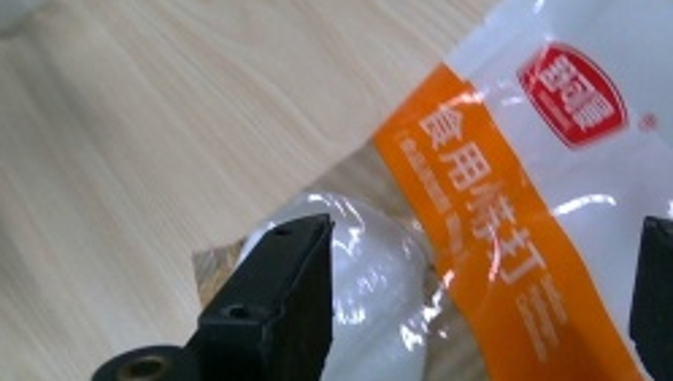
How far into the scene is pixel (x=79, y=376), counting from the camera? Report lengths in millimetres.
roughly 253 mm

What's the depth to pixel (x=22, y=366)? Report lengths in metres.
roughly 0.265 m

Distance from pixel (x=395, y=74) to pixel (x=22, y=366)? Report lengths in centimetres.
roughly 20.0 cm

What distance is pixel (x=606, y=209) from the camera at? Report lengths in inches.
roughly 5.5 in

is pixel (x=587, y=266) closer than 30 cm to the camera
yes

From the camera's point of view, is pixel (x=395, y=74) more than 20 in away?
no

